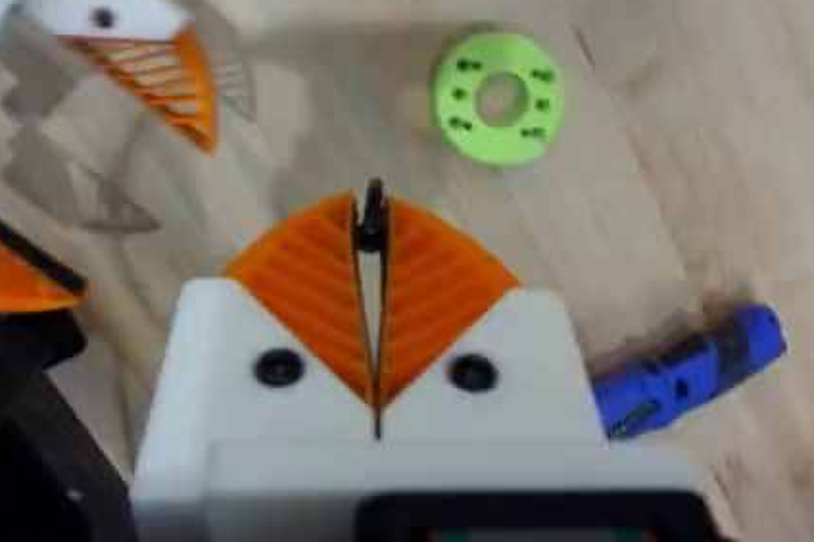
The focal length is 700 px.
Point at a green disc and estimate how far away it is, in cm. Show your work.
Location: (492, 52)
Edges: (498, 31), (498, 164)
Apparent size = 164 - 31 = 133 px
Real size ~ 8.8 cm
Depth = focal length * real size / apparent size = 700 * 8.8 / 133 = 46.3 cm
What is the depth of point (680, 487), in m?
0.10
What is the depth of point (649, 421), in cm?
51.3
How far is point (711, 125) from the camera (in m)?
0.51
